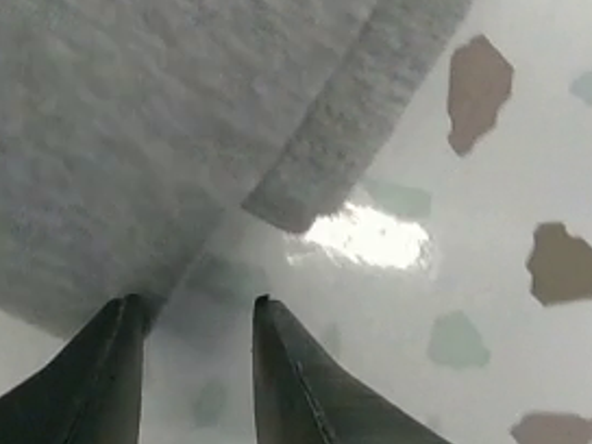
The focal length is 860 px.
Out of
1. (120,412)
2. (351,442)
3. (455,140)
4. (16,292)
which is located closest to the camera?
(351,442)

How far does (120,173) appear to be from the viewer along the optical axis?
13.1cm

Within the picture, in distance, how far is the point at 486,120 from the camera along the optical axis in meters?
0.16

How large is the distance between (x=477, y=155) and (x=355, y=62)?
0.118 ft

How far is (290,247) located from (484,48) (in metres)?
0.05

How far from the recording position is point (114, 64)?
125mm

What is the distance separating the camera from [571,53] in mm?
156

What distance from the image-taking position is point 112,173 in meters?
0.13

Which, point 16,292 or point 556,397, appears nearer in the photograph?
point 16,292

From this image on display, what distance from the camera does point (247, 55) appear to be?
12.9 centimetres

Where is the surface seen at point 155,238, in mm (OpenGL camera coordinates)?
(-23, -3, -137)

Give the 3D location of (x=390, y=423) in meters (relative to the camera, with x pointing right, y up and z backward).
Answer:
(0.010, -0.022, -0.095)

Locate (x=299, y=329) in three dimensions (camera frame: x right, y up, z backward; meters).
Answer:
(0.000, -0.016, -0.131)

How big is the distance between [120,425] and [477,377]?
8.8 cm

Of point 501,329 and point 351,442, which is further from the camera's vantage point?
point 501,329

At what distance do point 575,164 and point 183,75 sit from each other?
7.8 centimetres

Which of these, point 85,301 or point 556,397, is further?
point 556,397

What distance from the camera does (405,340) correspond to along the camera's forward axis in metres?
0.17

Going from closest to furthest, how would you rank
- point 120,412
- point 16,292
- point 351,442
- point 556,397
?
1. point 351,442
2. point 120,412
3. point 16,292
4. point 556,397

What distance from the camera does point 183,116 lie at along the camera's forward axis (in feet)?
0.43

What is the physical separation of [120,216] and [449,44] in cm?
6.4

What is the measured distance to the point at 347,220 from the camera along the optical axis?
16.1cm

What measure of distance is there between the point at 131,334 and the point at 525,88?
8.2cm
